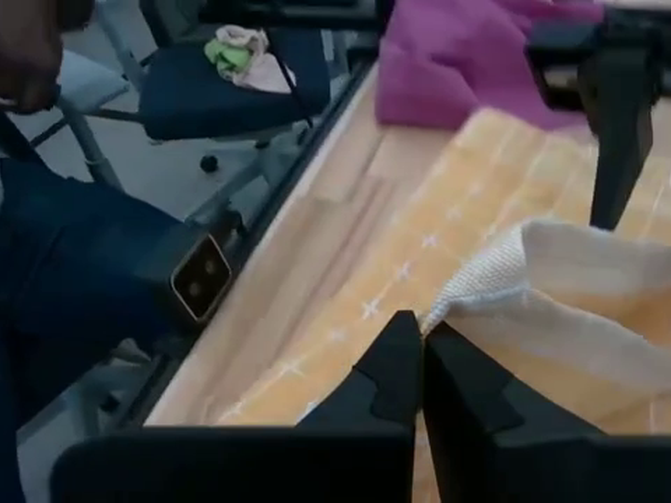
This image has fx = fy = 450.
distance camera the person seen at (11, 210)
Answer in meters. 0.670 m.
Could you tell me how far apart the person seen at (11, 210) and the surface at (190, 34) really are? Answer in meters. 1.033 m.
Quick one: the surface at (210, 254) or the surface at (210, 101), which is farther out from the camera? The surface at (210, 101).
